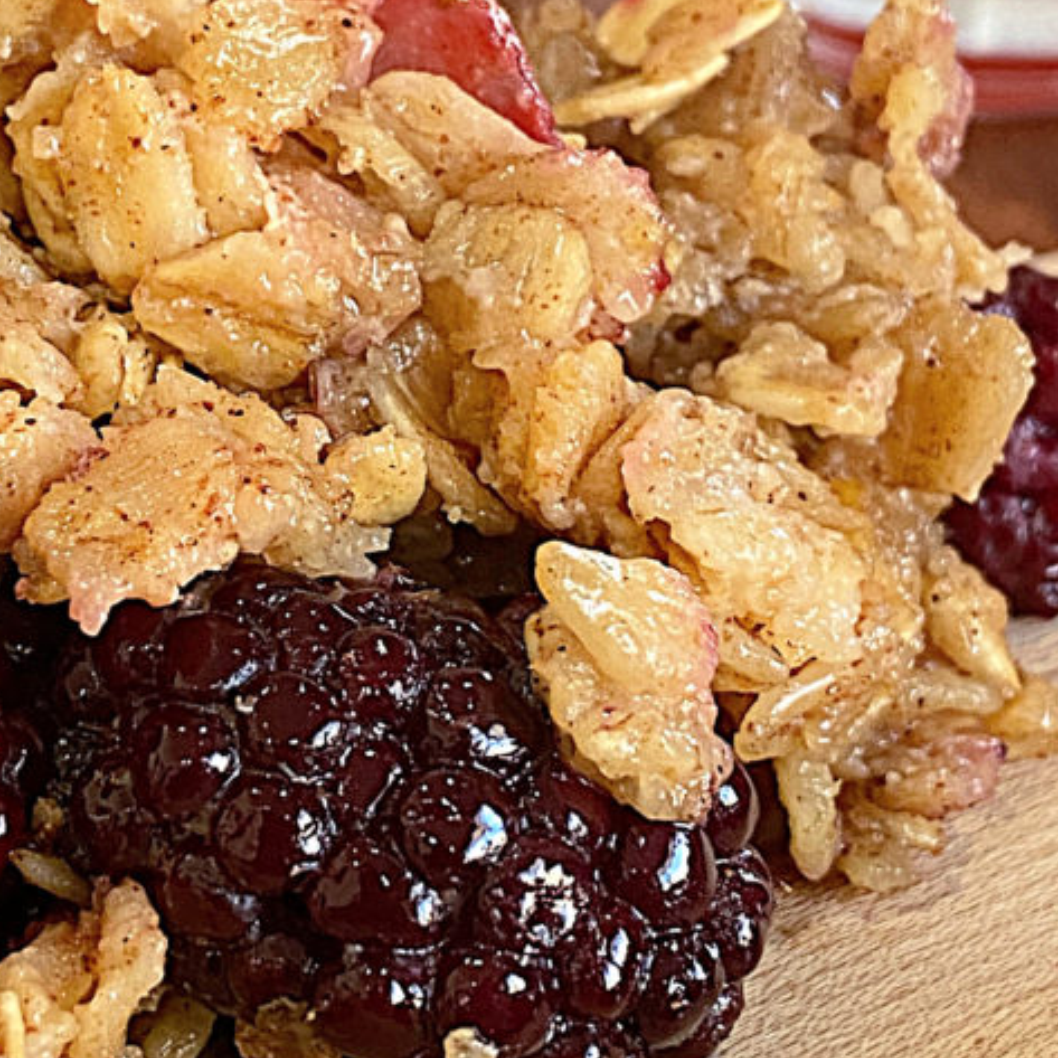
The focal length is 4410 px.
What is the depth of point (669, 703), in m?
0.166
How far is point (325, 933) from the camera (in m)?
0.161
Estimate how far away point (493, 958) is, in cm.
16.1
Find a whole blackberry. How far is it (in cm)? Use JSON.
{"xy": [399, 846], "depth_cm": 16.1}
